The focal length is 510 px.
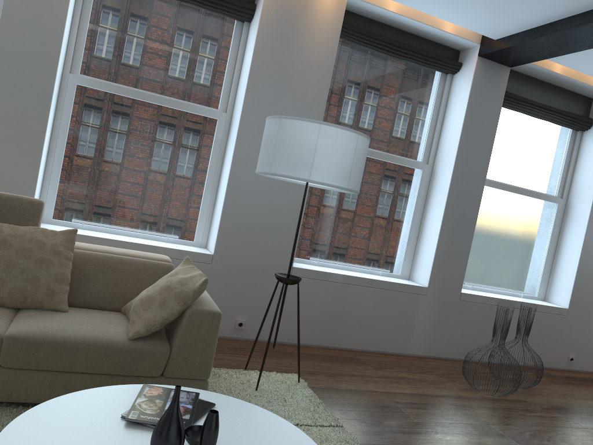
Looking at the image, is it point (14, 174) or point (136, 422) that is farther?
point (14, 174)

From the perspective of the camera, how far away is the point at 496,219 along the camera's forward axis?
549cm

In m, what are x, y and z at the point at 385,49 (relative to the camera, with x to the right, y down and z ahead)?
(0.83, -1.60, 4.75)

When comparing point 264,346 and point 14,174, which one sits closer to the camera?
point 14,174

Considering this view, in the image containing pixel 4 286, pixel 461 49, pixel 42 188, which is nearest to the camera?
pixel 4 286

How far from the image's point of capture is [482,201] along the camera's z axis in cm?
540

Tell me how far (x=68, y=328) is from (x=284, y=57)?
2.68m

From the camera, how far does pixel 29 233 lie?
2844 millimetres

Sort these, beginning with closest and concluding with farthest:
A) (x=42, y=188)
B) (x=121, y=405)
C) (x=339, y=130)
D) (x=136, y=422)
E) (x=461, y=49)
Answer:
(x=136, y=422) → (x=121, y=405) → (x=339, y=130) → (x=42, y=188) → (x=461, y=49)

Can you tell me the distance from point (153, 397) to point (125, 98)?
9.44 ft

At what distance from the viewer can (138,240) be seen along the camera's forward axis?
4059 millimetres

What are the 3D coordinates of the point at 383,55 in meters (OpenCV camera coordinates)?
(0.82, -1.58, 4.87)

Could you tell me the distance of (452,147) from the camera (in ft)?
16.1

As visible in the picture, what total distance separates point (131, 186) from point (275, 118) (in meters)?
1.63

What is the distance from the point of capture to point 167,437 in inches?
59.7

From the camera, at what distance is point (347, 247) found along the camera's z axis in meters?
4.93

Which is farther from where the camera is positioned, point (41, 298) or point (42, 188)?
point (42, 188)

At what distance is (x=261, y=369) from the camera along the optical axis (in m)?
3.25

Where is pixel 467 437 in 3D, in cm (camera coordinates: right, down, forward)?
(107, 135, 321)

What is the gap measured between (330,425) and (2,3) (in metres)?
3.72

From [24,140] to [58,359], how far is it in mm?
1851

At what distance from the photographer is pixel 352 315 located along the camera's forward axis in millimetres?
4647

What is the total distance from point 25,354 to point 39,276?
1.63 ft
